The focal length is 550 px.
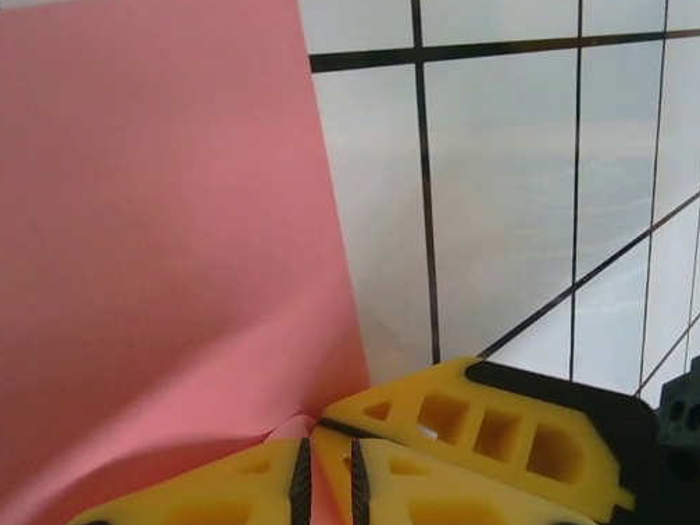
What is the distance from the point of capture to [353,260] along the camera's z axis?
0.14 meters

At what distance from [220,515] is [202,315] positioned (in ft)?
0.15

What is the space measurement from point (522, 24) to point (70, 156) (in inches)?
5.92

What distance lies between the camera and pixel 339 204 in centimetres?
13.2

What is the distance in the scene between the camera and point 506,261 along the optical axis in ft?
0.64

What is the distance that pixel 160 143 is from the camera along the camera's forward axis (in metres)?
0.10

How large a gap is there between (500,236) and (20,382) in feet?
0.49

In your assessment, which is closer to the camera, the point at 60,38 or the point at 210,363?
the point at 60,38

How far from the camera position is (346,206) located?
0.13m

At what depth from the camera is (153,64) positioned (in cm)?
9.3

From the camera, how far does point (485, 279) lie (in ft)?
0.61

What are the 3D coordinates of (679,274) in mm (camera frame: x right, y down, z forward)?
(214, 8, 365)

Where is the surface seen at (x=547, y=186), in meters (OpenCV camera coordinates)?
(0.074, -0.028, 0.210)

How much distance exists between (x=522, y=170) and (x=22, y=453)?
0.17 metres

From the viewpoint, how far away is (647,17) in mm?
258

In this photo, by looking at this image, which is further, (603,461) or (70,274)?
(603,461)

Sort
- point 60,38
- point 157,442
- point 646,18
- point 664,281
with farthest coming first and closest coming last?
point 664,281 > point 646,18 > point 157,442 > point 60,38

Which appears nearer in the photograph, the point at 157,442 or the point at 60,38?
the point at 60,38

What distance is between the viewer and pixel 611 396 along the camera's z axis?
0.12 meters

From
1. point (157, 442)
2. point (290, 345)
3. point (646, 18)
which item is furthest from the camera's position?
point (646, 18)

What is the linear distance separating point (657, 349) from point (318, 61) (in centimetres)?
32.4

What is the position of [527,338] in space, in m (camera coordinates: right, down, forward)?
(0.068, 0.029, 0.216)

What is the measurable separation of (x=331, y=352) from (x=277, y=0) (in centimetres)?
8.0
